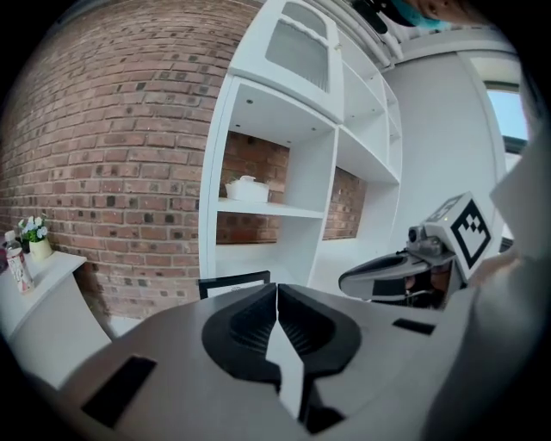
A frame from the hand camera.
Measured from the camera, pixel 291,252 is 45 cm away.
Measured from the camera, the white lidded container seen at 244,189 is 34 cm away.
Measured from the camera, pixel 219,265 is 44 cm away.
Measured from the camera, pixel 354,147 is 39 cm away.
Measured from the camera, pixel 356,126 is 58 cm away.
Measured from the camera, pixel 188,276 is 49 cm away.
